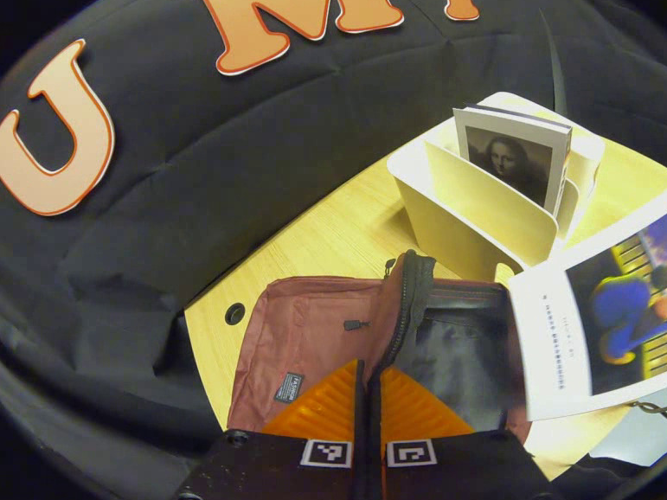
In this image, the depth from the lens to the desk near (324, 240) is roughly 0.576 meters.
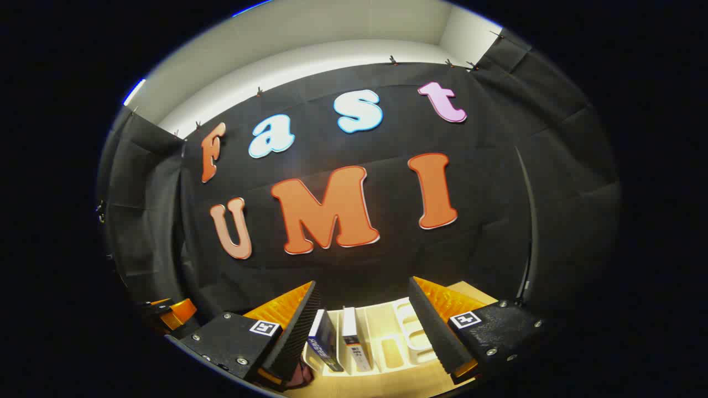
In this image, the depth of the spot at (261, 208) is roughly 0.614 meters.
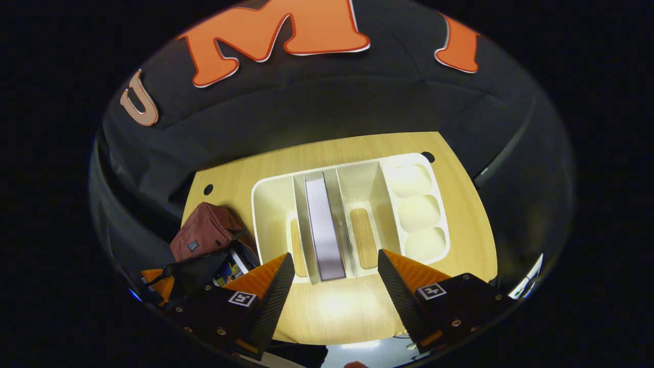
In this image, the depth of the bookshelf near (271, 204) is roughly 0.354 meters.
